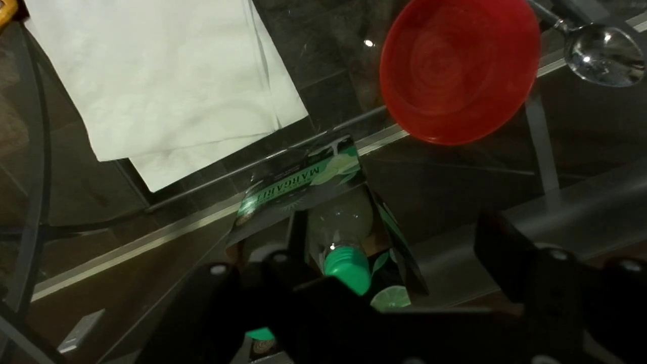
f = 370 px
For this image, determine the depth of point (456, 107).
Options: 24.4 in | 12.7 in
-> 12.7 in
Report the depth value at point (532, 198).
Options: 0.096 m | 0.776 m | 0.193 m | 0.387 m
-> 0.387 m
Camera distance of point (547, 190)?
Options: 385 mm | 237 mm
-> 385 mm
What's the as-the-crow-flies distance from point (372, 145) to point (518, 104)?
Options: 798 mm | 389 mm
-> 798 mm
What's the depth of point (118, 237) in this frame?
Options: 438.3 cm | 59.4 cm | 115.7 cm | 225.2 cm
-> 115.7 cm
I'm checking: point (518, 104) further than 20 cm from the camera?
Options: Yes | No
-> Yes
